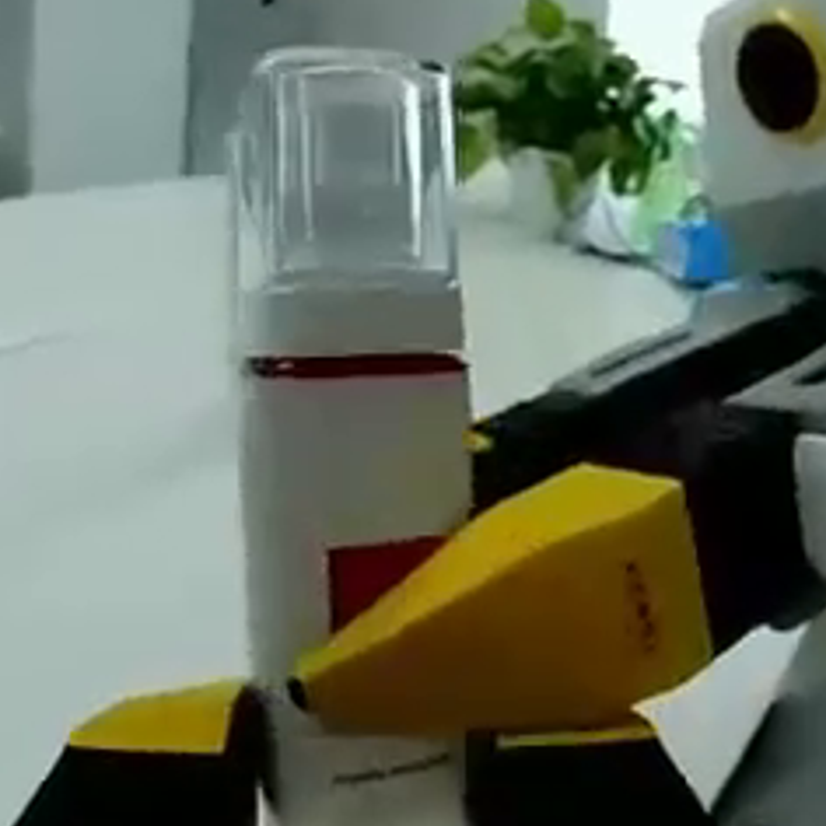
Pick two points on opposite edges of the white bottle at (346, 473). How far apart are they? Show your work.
Real size: about 2.7 cm
Edges: (242, 476), (466, 470)
Size in pixels = sqrt((466 - 242)^2 + (476 - 470)^2) = 224 px
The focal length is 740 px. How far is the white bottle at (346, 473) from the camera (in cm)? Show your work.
Depth = focal length * real size / size in pixels = 740 * 2.7 / 224 = 8.9 cm
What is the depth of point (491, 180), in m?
1.512
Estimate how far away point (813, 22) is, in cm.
11.2
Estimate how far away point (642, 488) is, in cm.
7.9
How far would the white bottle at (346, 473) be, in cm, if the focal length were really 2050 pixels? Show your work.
Depth = focal length * real size / size in pixels = 2050 * 2.7 / 224 = 24.7 cm
